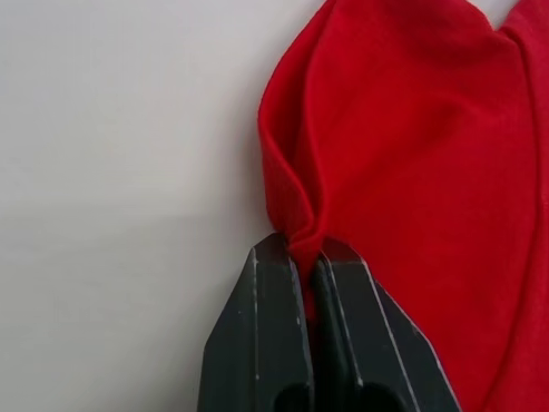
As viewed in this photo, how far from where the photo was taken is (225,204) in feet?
0.334

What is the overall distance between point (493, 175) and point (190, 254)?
8.2 centimetres

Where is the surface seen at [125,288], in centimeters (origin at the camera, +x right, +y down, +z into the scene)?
(-3.1, 1.7, 8.8)

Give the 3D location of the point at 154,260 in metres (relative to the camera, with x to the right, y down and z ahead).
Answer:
(-0.026, 0.012, 0.092)

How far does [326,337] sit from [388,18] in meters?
0.092

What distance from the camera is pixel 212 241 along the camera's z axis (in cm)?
9.8

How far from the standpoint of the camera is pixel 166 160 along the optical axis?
100mm

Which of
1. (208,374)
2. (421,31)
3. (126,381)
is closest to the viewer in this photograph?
(208,374)

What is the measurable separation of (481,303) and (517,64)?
7.6cm

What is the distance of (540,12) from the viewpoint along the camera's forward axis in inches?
6.06

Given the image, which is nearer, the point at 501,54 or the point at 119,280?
the point at 119,280

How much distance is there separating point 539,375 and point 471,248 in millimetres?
31

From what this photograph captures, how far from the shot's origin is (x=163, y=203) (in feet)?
0.316

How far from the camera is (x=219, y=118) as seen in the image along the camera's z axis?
0.108m

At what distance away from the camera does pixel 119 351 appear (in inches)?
3.31

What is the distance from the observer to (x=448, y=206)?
0.110 metres

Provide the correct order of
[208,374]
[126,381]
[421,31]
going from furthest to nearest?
[421,31] → [126,381] → [208,374]

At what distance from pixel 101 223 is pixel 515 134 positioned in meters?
0.113

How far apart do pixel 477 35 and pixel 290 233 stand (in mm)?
90

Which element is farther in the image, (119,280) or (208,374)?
(119,280)

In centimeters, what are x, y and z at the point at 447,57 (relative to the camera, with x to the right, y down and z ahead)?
(4.8, -4.2, 12.6)

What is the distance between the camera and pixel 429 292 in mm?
103

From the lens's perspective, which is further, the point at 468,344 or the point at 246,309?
the point at 468,344
